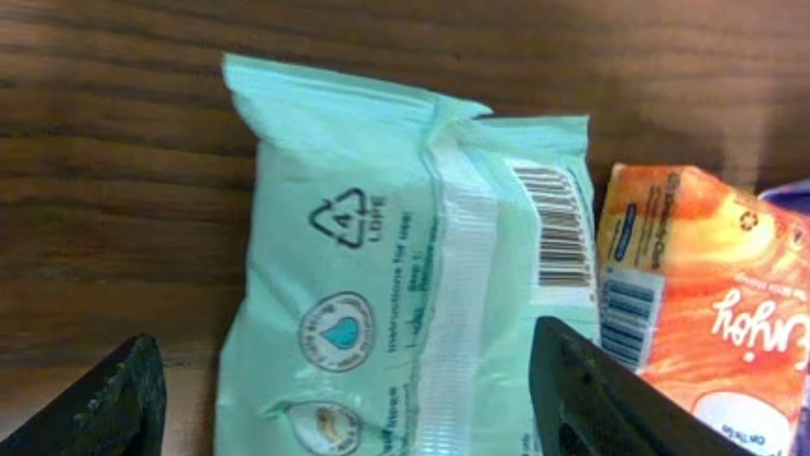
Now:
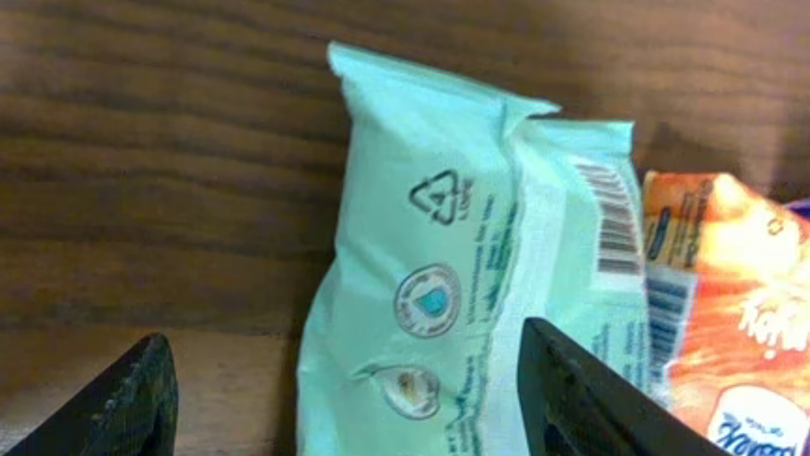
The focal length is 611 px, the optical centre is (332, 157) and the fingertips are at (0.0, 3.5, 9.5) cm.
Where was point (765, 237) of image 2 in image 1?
[738, 232]
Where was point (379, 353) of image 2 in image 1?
[288, 390]
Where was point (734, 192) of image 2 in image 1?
[702, 185]
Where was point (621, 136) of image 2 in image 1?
[578, 130]
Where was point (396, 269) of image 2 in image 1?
[301, 298]
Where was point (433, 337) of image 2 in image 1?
[346, 370]
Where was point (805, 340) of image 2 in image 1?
[787, 340]
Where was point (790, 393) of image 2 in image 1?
[772, 397]
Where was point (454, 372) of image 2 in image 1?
[375, 405]
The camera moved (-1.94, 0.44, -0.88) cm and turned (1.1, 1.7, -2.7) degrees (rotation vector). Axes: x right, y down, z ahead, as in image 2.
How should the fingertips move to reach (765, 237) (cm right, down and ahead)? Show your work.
Same point in image 1: (738, 232)
Lens distortion: small
With the camera's turn undone = (738, 232) rotated by (-1.1, -1.7, 2.7) degrees = (709, 261)
Parallax in x = 709 - 765 = -56 px
Pixels from centre = 709 - 332 = 377 px
Depth = (focal length × move right - pixels from centre × move ahead) / parallax = (611 × (-1.94) - 377 × (-0.88)) / (-56) = (-1185.34 - (-331.76)) / (-56) = -853.58 / (-56) = 15.2 cm
Right of the camera ≈ 10.9 cm
Down from the camera ≈ 2.0 cm
From the fingertips = (right, down, depth) - fingertips = (10.9, 2.0, 15.2) - (0.0, 3.5, 9.5) = (10.9, -1.5, 5.7) cm
Would closing now pinch that exact spot? no
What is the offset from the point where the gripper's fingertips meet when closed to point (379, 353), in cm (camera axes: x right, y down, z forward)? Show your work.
Same point in image 1: (288, 390)
Lens distortion: small
With the camera's turn undone = (288, 390) rotated by (-1.1, -1.7, 2.7) degrees = (258, 401)
Parallax in x = 258 - 379 = -121 px
Pixels from centre = 258 - 332 = -74 px
Depth = (focal length × move right - pixels from centre × move ahead) / parallax = (611 × (-1.94) - (-74) × (-0.88)) / (-121) = (-1185.34 - 65.12) / (-121) = -1250.46 / (-121) = 10.3 cm
Right of the camera = (x - centre x) × depth / focal length = (379 - 332) × 10.3 / 611 = 0.8 cm
Down from the camera = (y - centre y) × depth / focal length = (353 - 157) × 10.3 / 611 = 3.3 cm
From the fingertips = (right, down, depth) - fingertips = (0.8, 3.3, 10.3) - (0.0, 3.5, 9.5) = (0.8, -0.2, 0.8) cm
Would closing now pinch that exact spot? maybe
